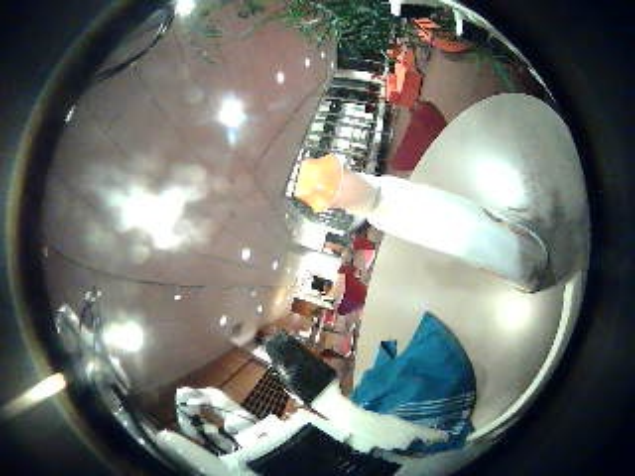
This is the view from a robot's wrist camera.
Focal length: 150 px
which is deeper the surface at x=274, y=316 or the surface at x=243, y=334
The surface at x=274, y=316.

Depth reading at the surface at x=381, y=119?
~4.38 meters.

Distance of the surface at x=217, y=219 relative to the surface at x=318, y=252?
~4.24 meters.

